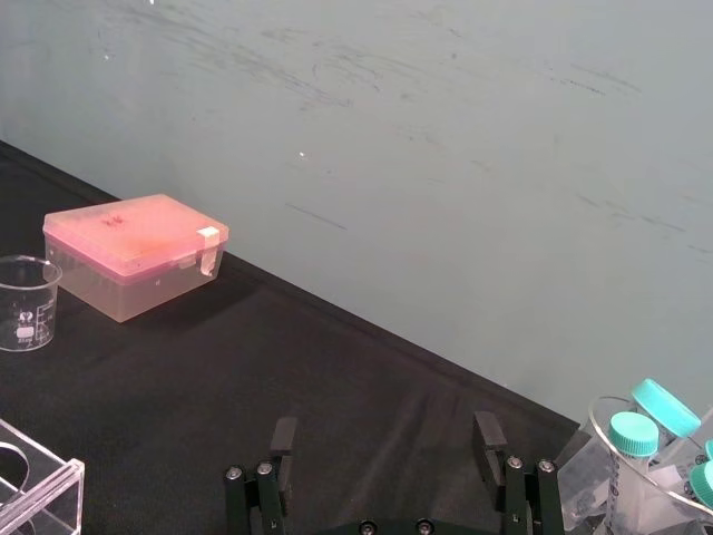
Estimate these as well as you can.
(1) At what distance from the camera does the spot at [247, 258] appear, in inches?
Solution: 32.6 inches
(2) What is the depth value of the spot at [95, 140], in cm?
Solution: 85.4 centimetres
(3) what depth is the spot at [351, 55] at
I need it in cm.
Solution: 63.7 centimetres
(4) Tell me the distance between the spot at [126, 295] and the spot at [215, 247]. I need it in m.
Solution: 0.092 metres
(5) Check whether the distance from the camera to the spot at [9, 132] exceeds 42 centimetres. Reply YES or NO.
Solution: YES
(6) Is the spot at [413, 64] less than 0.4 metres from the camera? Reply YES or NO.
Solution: NO
